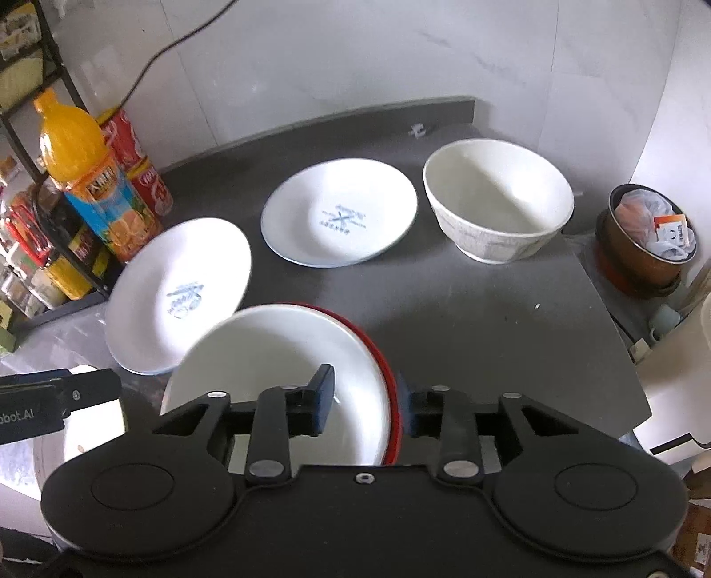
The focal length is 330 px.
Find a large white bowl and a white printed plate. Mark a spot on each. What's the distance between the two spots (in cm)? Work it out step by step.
Large white bowl: pixel (497, 197), depth ≈ 37.3 cm
White printed plate: pixel (341, 211), depth ≈ 39.8 cm
Gap across the image ≈ 19.3 cm
Depth gap = 39.8 - 37.3 = 2.5 cm
Distance = sqrt(gap across the image^2 + depth gap^2) = sqrt(19.3^2 + 2.5^2) = 19.5 cm
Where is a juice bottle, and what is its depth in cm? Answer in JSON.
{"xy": [129, 215], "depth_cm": 34.1}
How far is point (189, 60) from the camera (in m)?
0.334
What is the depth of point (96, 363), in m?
0.325
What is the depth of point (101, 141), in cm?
26.9
